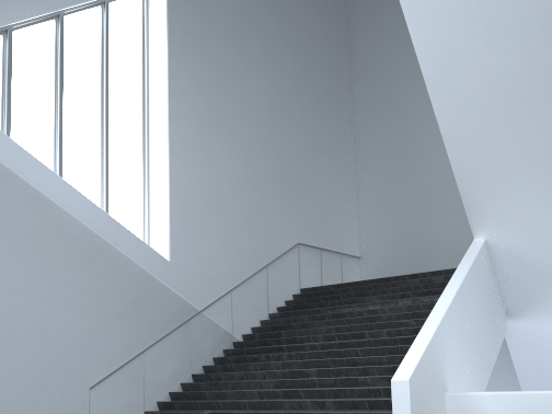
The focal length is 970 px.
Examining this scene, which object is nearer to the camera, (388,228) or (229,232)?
(229,232)

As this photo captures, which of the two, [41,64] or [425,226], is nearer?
[41,64]

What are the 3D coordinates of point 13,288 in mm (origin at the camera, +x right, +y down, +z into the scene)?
(-4178, 1299, 15269)

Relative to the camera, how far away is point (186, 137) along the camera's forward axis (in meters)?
20.0

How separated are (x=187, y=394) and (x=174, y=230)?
3.28 metres

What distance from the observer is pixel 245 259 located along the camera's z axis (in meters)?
21.4

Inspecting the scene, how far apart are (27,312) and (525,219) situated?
8.24 metres

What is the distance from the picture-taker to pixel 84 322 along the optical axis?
1661 cm

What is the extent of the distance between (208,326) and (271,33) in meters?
7.76

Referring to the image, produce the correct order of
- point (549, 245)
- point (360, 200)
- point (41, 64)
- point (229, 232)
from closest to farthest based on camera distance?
point (549, 245), point (41, 64), point (229, 232), point (360, 200)

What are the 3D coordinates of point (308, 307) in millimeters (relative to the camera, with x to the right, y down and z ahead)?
(708, 2220, 21562)

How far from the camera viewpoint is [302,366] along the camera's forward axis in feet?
57.2

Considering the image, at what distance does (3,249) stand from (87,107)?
4073 millimetres

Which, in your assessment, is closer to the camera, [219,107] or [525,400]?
[525,400]

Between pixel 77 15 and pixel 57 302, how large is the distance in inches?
225

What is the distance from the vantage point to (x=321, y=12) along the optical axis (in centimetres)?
2615

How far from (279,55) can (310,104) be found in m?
1.73

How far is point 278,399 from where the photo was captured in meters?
16.3

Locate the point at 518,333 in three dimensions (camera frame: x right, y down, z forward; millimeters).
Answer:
(4669, 2442, 18985)

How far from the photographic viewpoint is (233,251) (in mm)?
20989

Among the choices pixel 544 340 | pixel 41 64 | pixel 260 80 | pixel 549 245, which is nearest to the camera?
pixel 549 245

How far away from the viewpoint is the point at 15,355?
15.1 m

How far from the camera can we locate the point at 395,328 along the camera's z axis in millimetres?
17857
